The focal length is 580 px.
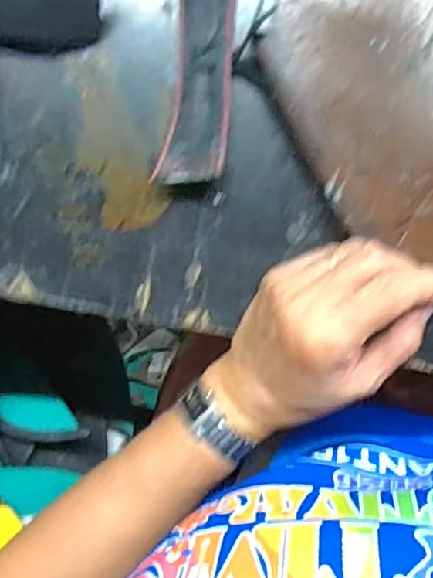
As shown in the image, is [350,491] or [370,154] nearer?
[350,491]

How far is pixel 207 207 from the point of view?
0.34m

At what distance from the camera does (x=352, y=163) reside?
31.7 cm

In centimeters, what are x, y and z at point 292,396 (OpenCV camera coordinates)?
(4.1, 5.8, 30.0)

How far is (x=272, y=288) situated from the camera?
0.30 meters

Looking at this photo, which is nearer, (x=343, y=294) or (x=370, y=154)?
(x=343, y=294)

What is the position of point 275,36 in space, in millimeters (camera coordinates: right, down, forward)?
(32, -128, 314)

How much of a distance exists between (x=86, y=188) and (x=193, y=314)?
9.0cm

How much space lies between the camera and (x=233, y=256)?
0.34 metres

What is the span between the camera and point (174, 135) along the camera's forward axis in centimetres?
32.8

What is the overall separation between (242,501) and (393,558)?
7.8 cm

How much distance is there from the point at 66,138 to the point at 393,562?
0.27m

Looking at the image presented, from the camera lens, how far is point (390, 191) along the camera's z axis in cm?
31.7

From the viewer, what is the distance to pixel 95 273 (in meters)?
0.34

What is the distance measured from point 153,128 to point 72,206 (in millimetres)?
62

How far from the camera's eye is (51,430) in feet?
1.71

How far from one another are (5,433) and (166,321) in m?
0.27

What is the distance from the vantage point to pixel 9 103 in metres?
0.33

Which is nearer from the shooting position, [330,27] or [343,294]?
[343,294]

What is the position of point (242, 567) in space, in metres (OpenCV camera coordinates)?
(0.011, 0.113, 0.222)

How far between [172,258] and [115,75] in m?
0.10
